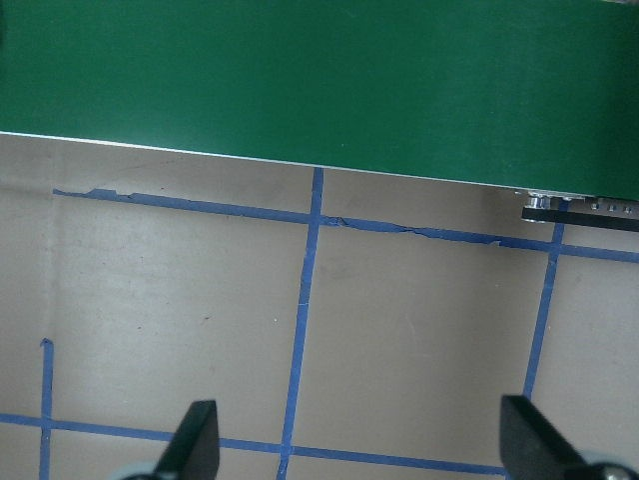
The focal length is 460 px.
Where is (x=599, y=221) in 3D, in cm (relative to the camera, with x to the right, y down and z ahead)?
(23.7, -1.6, 39.6)

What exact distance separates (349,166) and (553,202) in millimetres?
183

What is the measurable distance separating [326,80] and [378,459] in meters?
0.38

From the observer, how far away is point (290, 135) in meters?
0.37

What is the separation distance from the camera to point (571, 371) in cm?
47.6

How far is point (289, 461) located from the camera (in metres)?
0.48

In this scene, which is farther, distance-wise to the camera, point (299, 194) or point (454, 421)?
point (454, 421)

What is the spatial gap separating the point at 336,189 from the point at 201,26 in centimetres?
18.2

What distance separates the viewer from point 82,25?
14.00 inches

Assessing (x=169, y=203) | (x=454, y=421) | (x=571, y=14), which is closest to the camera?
(x=571, y=14)

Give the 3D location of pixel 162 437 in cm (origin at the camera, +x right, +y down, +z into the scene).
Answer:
(-16.5, 20.4, 48.0)

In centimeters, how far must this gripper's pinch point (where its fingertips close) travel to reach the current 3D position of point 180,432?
6.1

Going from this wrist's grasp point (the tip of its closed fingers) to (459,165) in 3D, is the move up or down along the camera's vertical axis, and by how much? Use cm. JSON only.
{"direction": "up", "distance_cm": 11.7}

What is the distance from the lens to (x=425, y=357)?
471 mm

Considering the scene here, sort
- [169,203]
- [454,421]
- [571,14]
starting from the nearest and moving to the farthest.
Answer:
[571,14], [169,203], [454,421]

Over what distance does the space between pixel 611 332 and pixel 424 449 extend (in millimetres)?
225

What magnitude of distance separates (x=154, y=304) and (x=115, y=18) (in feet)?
0.84

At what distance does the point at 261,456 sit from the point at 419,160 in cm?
34.1

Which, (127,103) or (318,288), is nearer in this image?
(127,103)

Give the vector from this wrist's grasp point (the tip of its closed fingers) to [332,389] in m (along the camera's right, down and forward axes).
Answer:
(0.000, 0.095, 0.315)

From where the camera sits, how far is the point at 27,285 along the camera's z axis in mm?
455

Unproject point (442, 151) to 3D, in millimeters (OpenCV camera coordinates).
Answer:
(96, -70, 369)

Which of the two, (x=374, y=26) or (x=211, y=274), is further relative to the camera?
(x=211, y=274)

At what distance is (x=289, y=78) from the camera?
0.36 m

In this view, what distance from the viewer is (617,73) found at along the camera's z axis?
364mm

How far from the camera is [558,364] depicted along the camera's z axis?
1.557 ft

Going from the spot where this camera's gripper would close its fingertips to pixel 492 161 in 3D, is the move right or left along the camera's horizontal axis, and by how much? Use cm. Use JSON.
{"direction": "right", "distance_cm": 12.5}
